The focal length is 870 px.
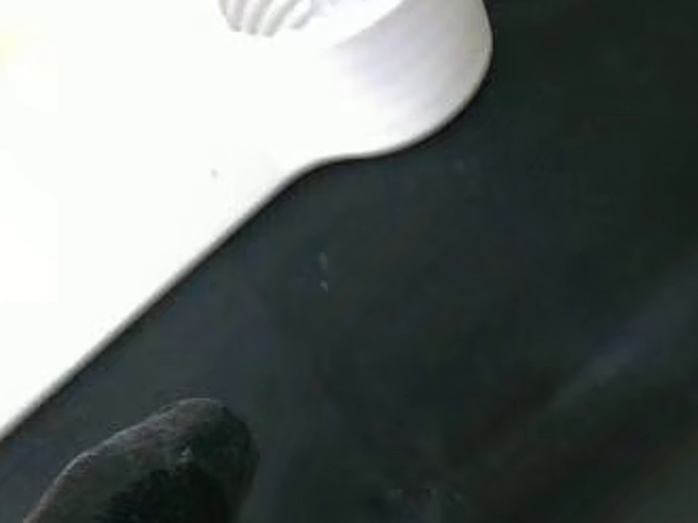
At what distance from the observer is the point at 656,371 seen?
6.57 inches

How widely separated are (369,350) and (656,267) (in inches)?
2.49

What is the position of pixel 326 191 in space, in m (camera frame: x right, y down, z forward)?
(-0.005, -0.016, 0.217)

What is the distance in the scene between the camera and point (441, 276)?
7.54 inches

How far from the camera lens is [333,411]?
0.602 ft

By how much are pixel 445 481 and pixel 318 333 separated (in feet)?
0.154

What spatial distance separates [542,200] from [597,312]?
31 mm

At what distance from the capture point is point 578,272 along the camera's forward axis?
178mm

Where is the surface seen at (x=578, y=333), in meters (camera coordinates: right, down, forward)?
(0.046, 0.015, 0.172)

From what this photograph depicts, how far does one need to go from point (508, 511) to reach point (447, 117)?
92 millimetres

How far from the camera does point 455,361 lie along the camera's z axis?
17.9cm

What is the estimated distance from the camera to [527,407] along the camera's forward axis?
6.66 inches

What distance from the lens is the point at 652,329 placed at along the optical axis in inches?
6.63

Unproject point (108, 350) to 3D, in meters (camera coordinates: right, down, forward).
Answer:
(-0.055, 0.021, 0.211)

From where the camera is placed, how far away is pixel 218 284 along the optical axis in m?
0.213

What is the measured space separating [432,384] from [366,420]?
15 millimetres

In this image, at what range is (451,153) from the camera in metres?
0.208
